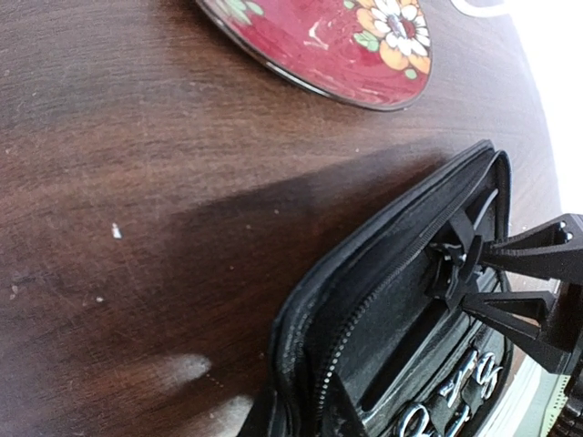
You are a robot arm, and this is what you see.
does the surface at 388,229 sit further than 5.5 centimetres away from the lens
yes
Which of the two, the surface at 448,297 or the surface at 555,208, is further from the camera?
the surface at 555,208
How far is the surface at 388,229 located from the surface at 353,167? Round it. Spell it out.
four centimetres
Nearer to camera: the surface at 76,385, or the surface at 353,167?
the surface at 76,385
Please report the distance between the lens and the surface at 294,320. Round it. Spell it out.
nine centimetres
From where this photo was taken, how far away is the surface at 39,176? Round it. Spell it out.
seven centimetres
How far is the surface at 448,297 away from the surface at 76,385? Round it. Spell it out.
seventeen centimetres
